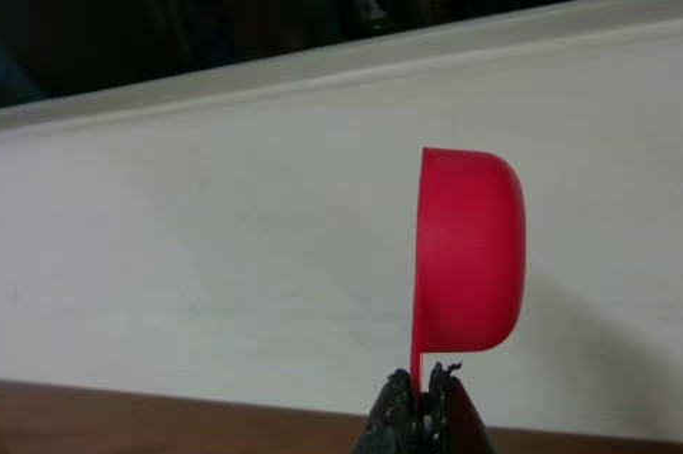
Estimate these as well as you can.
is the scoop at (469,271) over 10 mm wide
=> yes
